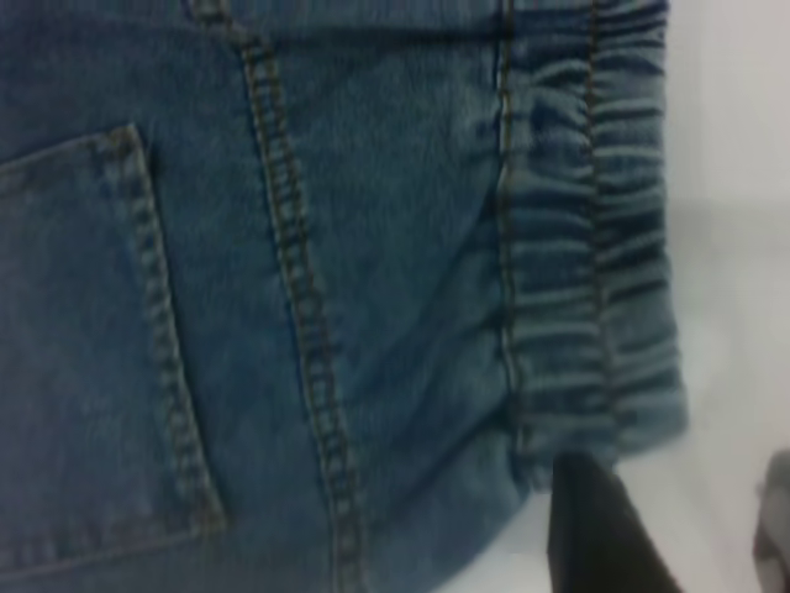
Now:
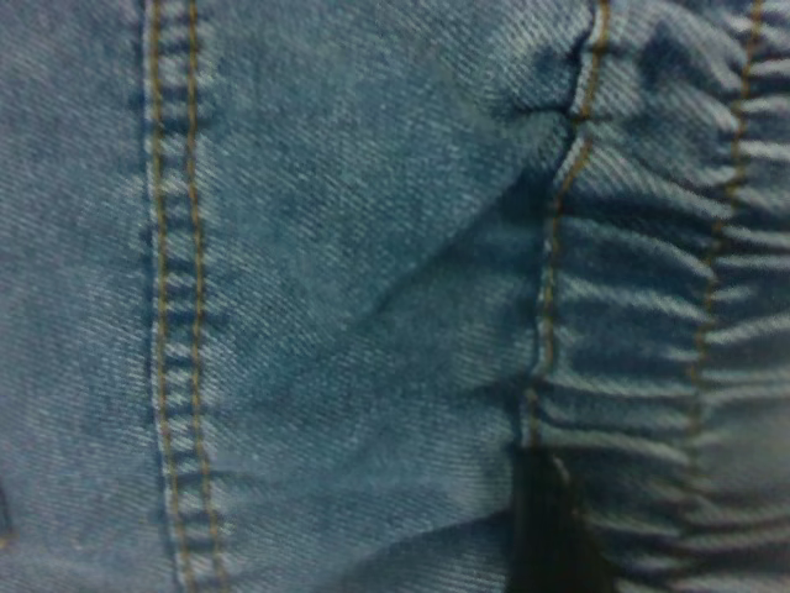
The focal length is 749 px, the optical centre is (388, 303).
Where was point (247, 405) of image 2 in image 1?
[359, 399]
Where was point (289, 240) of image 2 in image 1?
[366, 296]
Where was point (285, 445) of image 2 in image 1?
[386, 419]
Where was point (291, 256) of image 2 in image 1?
[369, 305]
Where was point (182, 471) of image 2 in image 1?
[326, 449]
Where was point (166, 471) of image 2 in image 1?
[317, 451]
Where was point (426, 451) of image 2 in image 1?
[471, 406]
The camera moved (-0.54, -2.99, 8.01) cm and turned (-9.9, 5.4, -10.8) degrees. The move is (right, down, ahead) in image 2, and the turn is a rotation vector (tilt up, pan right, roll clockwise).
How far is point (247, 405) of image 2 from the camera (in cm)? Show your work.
In image 1: (359, 399)
Lens distortion: small
With the camera's turn undone = (359, 399) rotated by (9.9, -5.4, 10.8) degrees = (283, 256)
Parallax in y = 256 - 405 = -149 px
Pixels from centre = 256 - 303 = -47 px
Depth = (focal length · move down - pixels from centre · move ahead) / parallax = (749 · (-2.99) - (-47) · 8.01) / (-149) = (-2239.51 - (-376.47)) / (-149) = -1863.04 / (-149) = 12.5 cm
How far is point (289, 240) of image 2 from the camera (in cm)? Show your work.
In image 1: (366, 296)
Lens distortion: small
With the camera's turn undone = (366, 296) rotated by (9.9, -5.4, 10.8) degrees = (308, 154)
Parallax in y = 154 - 240 = -86 px
Pixels from centre = 154 - 303 = -149 px
Depth = (focal length · move down - pixels from centre · move ahead) / parallax = (749 · (-2.99) - (-149) · 8.01) / (-86) = (-2239.51 - (-1193.49)) / (-86) = -1046.02 / (-86) = 12.2 cm
